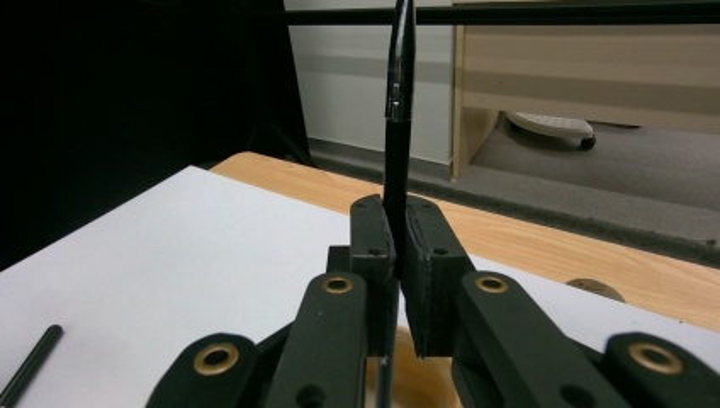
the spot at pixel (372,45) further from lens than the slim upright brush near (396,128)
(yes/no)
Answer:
yes
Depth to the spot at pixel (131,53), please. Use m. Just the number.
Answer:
1.05
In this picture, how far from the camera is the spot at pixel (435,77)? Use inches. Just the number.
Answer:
53
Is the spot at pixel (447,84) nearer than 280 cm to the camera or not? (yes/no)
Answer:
yes
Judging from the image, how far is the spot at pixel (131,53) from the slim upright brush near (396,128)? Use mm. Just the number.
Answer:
1232
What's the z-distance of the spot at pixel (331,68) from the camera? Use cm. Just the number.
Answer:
153
